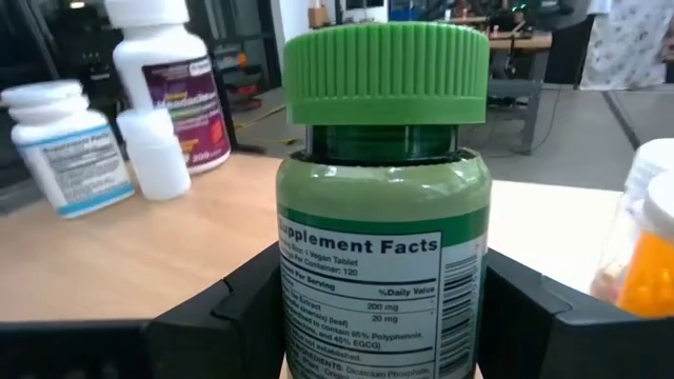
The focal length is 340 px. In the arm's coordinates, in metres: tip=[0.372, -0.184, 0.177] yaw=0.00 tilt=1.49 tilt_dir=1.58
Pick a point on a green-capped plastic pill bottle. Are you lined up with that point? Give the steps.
Green-capped plastic pill bottle: pixel (382, 190)
Where the gripper would land if lowered vertically: (384, 346)
Gap right in the image: about 0.000 m
Gap up in the image: about -0.037 m (measured parallel to the ground, though from here the point appears above the landing spot)
Image right, in the arm's axes = (cos(yaw), sin(yaw)) = (cos(0.00), sin(0.00)) = (1.000, 0.000)
Image up, in the arm's axes = (-sin(yaw), cos(yaw)) = (0.000, 1.000)
Move = gap right * image right + gap up * image up = 0.000 * (1.000, 0.000) + (-0.037) * (0.000, 1.000) = (0.000, -0.037) m
Target = tip + move = (0.372, -0.184) + (0.000, -0.037) = (0.372, -0.221) m
Length of the move = sqrt(0.000^2 + (-0.037)^2) = 0.037 m
Lined up (within 0.02 m)? 0.037 >= 0.02, so no
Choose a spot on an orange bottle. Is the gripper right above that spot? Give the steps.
Orange bottle: pixel (647, 294)
Where the gripper would land if lowered vertically: (384, 346)
Gap right in the image: about 0.071 m
Gap up in the image: about -0.020 m (measured parallel to the ground, though from here the point appears above the landing spot)
Image right, in the arm's axes = (cos(yaw), sin(yaw)) = (cos(0.00), sin(0.00)) = (1.000, 0.000)
Image up, in the arm's axes = (-sin(yaw), cos(yaw)) = (0.000, 1.000)
Move = gap right * image right + gap up * image up = 0.071 * (1.000, 0.000) + (-0.020) * (0.000, 1.000) = (0.071, -0.020) m
Target = tip + move = (0.372, -0.184) + (0.071, -0.020) = (0.443, -0.204) m
Length of the move = sqrt(0.071^2 + (-0.020)^2) = 0.074 m
Lined up (within 0.02 m)? 0.074 >= 0.02, so no
